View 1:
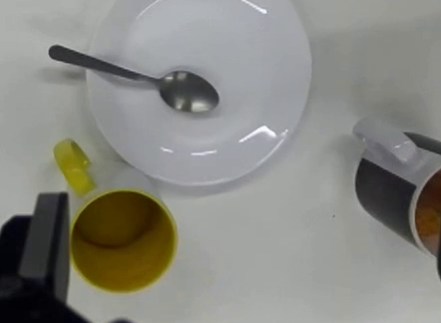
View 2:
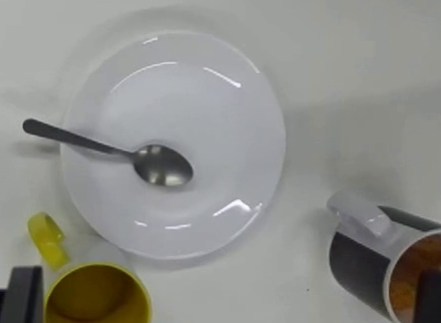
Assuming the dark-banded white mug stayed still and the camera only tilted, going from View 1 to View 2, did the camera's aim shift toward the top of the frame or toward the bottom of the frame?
toward the top of the frame

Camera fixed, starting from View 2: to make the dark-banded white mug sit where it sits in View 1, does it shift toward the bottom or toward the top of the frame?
toward the top

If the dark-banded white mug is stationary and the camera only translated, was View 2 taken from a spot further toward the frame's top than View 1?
yes

